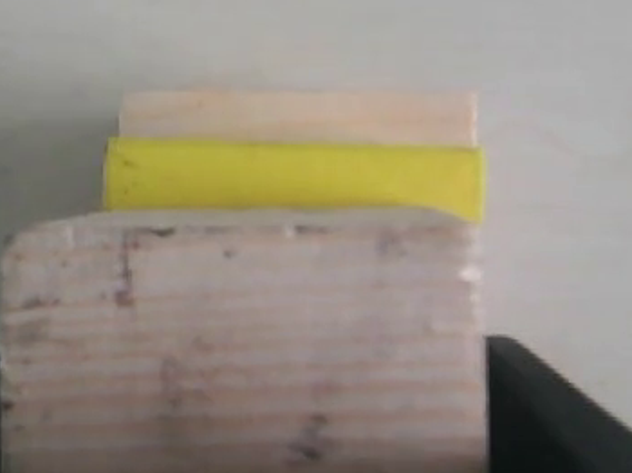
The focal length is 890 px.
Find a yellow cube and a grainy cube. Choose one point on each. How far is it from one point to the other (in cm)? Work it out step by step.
Yellow cube: pixel (291, 174), depth ≈ 14.3 cm
Grainy cube: pixel (242, 414), depth ≈ 9.3 cm
Offset in the image plane ≈ 2.6 cm
Depth offset = 14.3 − 9.3 = 5.0 cm
Distance = √(offset in the image plane² + depth offset²) = √(2.6² + 5.0²) = 5.6 cm
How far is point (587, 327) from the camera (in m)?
0.27
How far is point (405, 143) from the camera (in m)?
0.20
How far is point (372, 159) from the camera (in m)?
0.14
